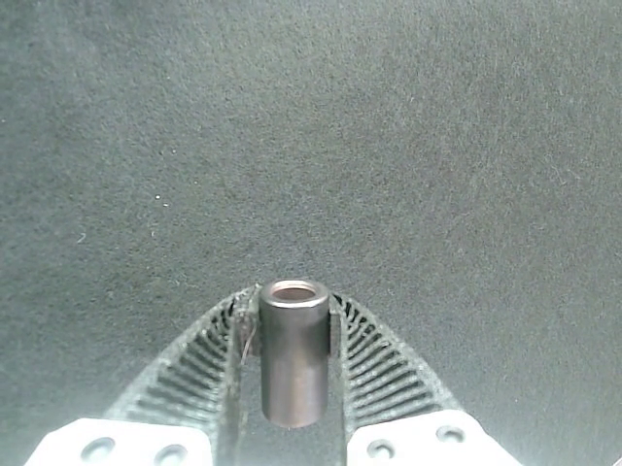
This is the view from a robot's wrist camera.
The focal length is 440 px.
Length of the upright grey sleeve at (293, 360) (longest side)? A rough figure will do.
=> 4 centimeters
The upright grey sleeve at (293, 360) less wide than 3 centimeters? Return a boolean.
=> True
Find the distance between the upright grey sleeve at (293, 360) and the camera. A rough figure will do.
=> 12 centimeters
